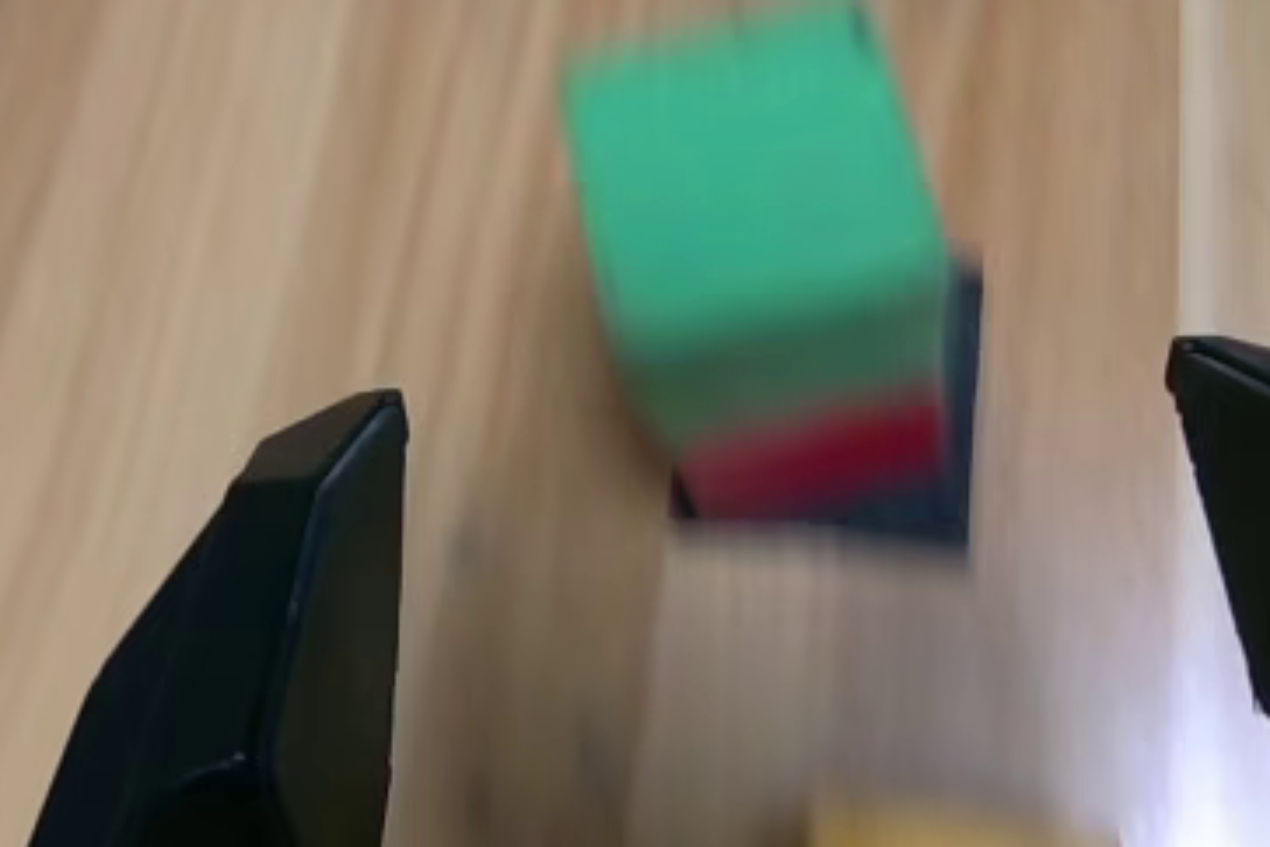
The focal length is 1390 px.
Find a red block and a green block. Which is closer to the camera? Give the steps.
Red block: at (837, 456), depth ≈ 21.5 cm
Green block: at (750, 176), depth ≈ 17.5 cm
Comparison: 17.5 < 21.5
Closer to the camera: green block
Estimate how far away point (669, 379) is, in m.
0.181
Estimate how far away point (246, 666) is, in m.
0.084
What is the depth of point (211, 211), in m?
0.271
